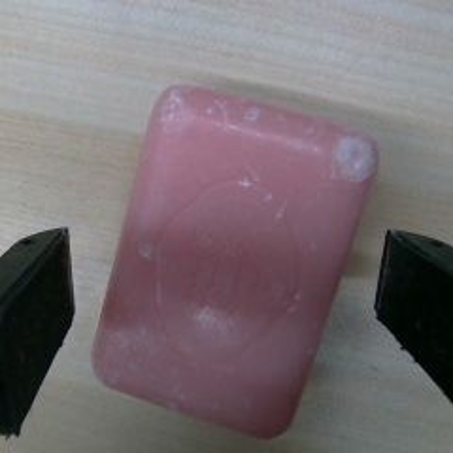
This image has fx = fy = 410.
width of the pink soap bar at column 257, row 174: 4.3 cm
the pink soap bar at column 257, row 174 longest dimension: 6.4 cm
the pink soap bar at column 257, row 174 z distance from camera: 8.3 cm
